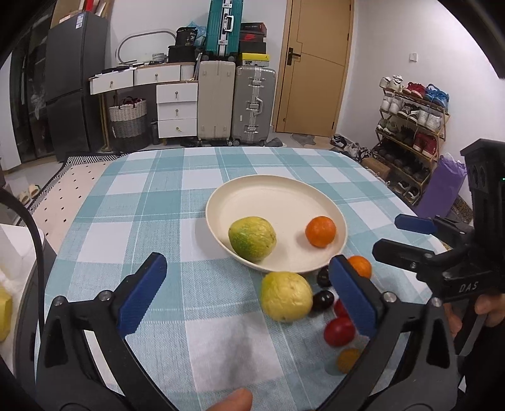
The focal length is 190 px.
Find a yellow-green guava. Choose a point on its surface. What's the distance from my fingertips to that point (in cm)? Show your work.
Where the fingertips would meet: at (247, 249), depth ~ 13.1 cm
Yellow-green guava: at (252, 239), depth ~ 22.6 cm
Ahead = object depth - fingertip depth = 22.6 - 13.1 = 9.5 cm
Right of the fingertips ~ 0.6 cm
Down from the fingertips ~ 1.2 cm
Distance = sqrt(ahead**2 + right**2 + down**2) = sqrt(9.5**2 + 0.6**2 + 1.2**2) = 9.6 cm
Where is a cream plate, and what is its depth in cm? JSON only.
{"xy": [278, 199], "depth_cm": 36.9}
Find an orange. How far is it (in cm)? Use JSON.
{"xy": [320, 231], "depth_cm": 26.6}
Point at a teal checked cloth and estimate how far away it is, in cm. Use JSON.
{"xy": [151, 202], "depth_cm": 33.4}
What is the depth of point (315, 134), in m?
2.909
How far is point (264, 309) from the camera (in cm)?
17.4
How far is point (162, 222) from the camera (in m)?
0.297
